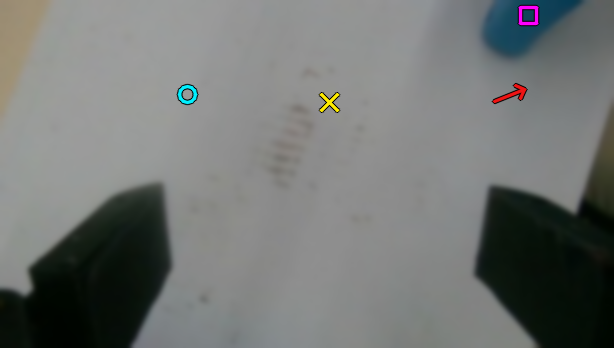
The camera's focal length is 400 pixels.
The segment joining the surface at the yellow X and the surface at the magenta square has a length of 0.157 metres.
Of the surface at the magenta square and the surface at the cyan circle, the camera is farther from the surface at the cyan circle.
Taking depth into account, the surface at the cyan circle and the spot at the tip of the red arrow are 0.290 metres apart.
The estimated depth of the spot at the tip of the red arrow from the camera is 0.344 metres.
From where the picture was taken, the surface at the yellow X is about 0.350 metres away.
